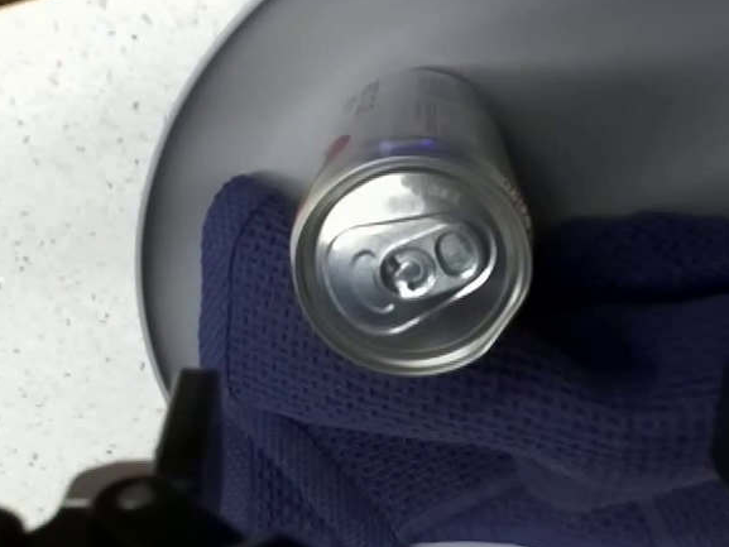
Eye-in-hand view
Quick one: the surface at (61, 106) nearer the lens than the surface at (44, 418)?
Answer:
yes
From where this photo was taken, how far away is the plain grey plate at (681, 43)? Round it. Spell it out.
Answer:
twelve inches
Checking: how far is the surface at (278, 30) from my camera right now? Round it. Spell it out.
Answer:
eleven inches
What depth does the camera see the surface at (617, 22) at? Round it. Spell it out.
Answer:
eleven inches
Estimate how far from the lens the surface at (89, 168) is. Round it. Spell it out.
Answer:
twelve inches
